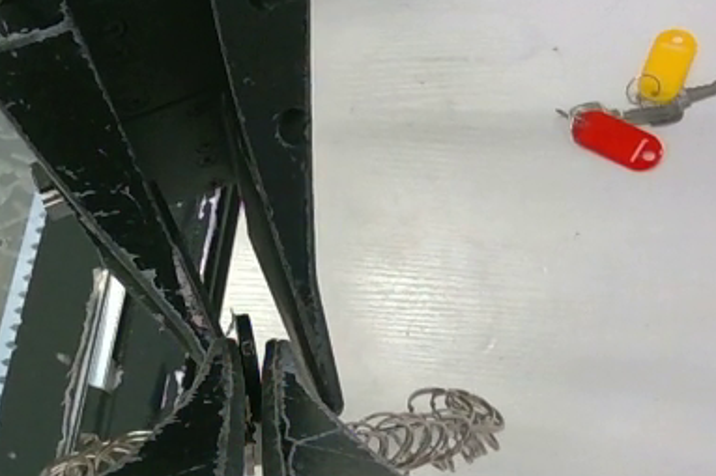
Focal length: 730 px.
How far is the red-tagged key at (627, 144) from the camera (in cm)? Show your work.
Physical span ≈ 5.0 cm
Endpoints: (574, 120), (660, 160)
Apparent span = √((660 − 574)² + (160 − 120)²) = 95 px
Distance from the camera = focal length × physical span ÷ apparent span = 730 × 5.0 ÷ 95 = 38.4 cm
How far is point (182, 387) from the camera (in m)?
0.408
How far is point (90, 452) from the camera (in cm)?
41.5
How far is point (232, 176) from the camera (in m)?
0.222
